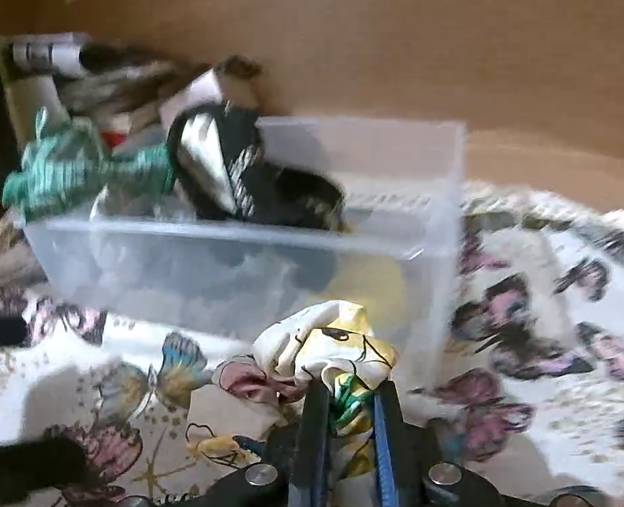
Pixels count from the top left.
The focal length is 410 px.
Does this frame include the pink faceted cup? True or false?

False.

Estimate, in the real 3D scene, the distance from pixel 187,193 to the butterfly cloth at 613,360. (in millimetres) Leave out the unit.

257

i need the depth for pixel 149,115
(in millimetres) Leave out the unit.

373

